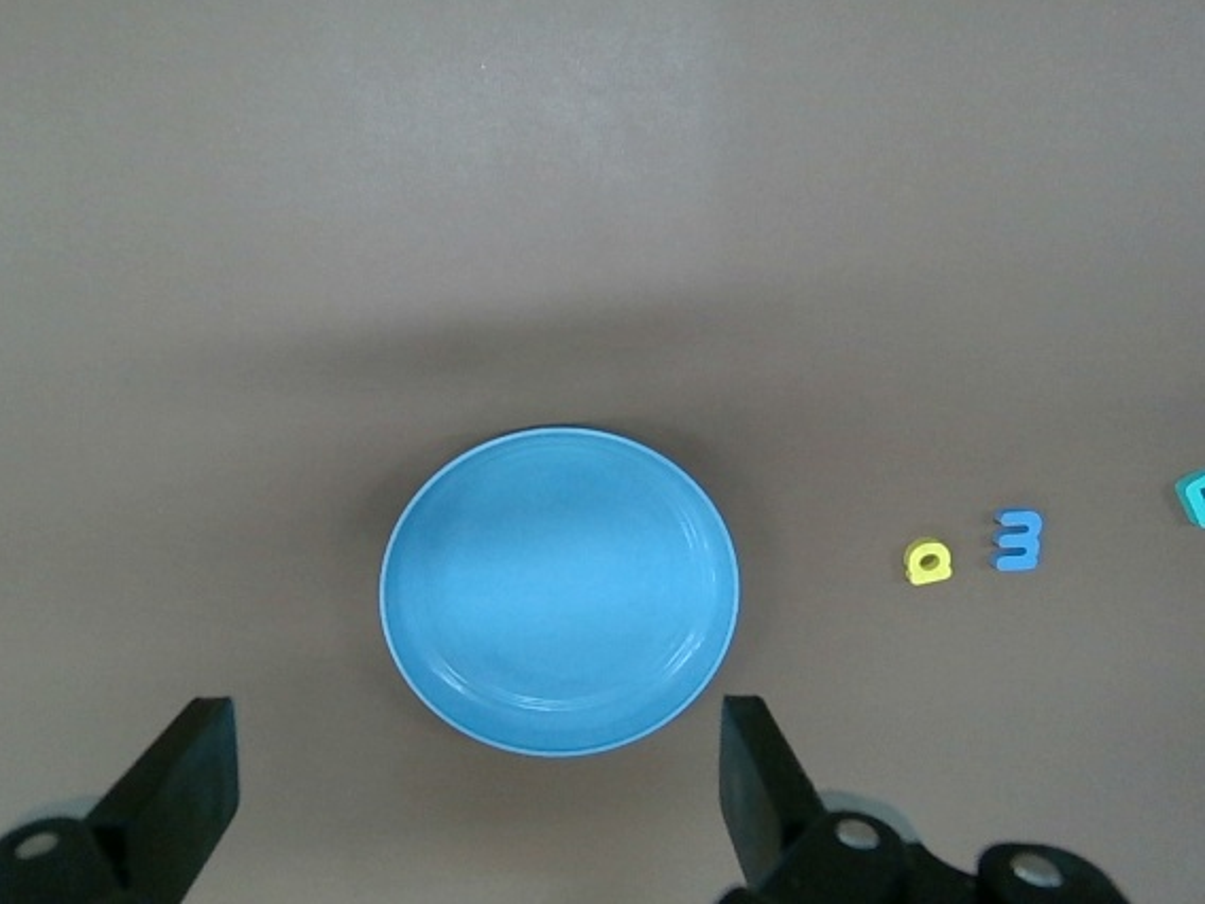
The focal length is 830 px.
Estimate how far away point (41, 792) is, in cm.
49.9
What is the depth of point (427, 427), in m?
0.452
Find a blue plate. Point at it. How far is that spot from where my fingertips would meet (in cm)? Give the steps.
Where the fingertips would meet: pixel (481, 714), depth ≈ 16.4 cm
Blue plate: pixel (561, 574), depth ≈ 46.9 cm
Ahead = object depth − fingertip depth = 46.9 − 16.4 = 30.5 cm
Right of the fingertips ≈ 2.7 cm
Down from the fingertips ≈ 3.5 cm
Distance = √(ahead² + right² + down²) = √(30.5² + 2.7² + 3.5²) = 30.8 cm
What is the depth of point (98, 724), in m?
0.489
